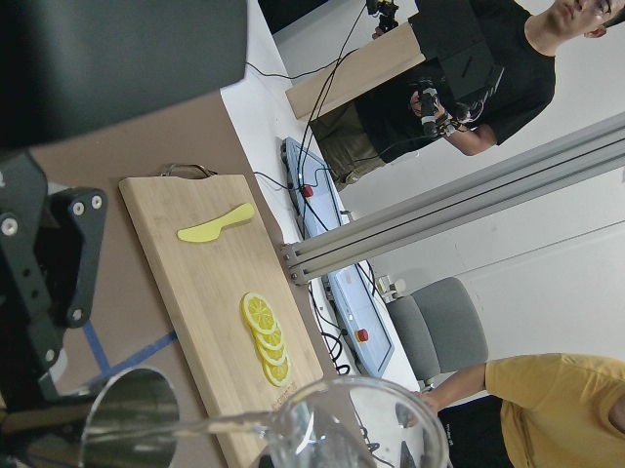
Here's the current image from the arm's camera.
How far is pixel (x=401, y=41) from where the picture was taken in meters? Answer: About 1.21 metres.
Would you say pixel (x=401, y=378) or pixel (x=590, y=285) is farther from the camera? Answer: Pixel (x=590, y=285).
Any idea how far pixel (x=425, y=20) is from pixel (x=126, y=277) in meters? Answer: About 1.06 metres.
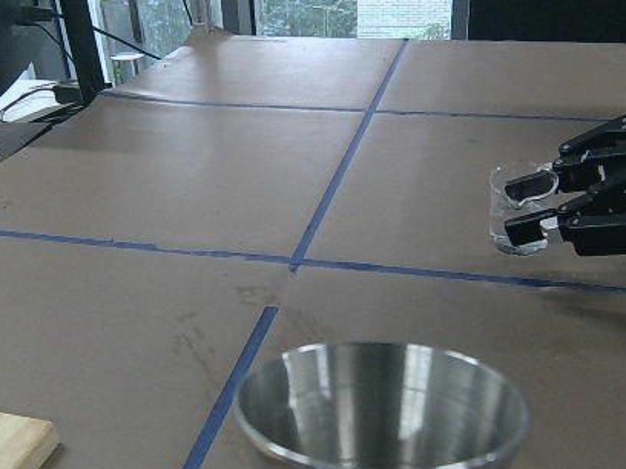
How far is pixel (x=114, y=307) from where the picture was taken in meters? Answer: About 0.57 metres.
Would you say pixel (x=132, y=299) or pixel (x=92, y=39) is farther from the camera? Answer: Pixel (x=92, y=39).
Any idea how far pixel (x=293, y=45) is from pixel (x=215, y=221) in meters? Answer: About 0.69 metres.
